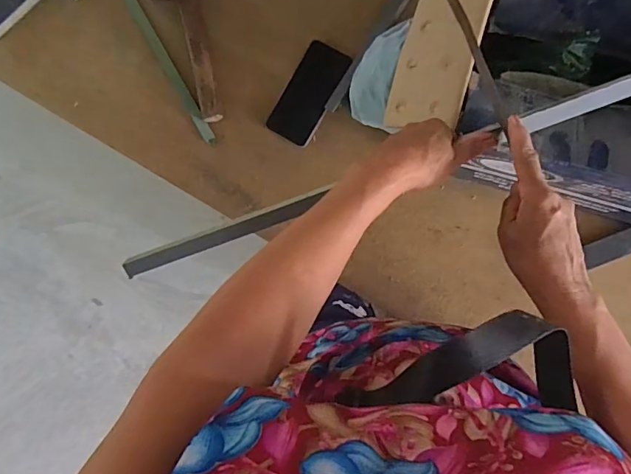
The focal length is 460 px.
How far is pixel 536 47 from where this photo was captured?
0.518 meters

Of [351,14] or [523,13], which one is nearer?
[523,13]

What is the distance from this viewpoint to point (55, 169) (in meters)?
1.252

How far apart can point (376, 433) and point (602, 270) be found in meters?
0.551

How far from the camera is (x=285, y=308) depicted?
0.333 m

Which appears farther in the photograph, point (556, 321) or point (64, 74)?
point (64, 74)

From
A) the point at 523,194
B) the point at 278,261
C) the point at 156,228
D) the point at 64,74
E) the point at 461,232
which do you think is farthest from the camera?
the point at 156,228

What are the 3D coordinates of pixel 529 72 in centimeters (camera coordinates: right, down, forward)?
(25.0, -19.2, 52.9)

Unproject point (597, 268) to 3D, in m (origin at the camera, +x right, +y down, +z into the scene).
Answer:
(0.400, 0.044, 0.649)

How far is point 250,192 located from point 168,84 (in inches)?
8.64

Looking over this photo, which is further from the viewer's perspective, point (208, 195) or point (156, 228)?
point (156, 228)

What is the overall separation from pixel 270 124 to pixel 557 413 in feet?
1.917

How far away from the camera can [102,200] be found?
127.2 centimetres

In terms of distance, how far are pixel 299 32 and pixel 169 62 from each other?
213 millimetres

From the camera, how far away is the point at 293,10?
0.700m

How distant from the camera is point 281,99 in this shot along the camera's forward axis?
72.3cm

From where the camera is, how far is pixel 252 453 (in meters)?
0.219

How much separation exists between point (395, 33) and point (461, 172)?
21.9 cm

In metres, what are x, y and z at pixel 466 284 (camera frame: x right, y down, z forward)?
(0.224, 0.070, 0.686)

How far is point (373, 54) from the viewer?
63.3 centimetres

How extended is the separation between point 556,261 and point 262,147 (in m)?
0.479

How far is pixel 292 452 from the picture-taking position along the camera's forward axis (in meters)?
0.218

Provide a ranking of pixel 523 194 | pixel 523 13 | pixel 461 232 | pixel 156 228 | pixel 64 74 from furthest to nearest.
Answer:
pixel 156 228 > pixel 64 74 > pixel 461 232 > pixel 523 13 > pixel 523 194
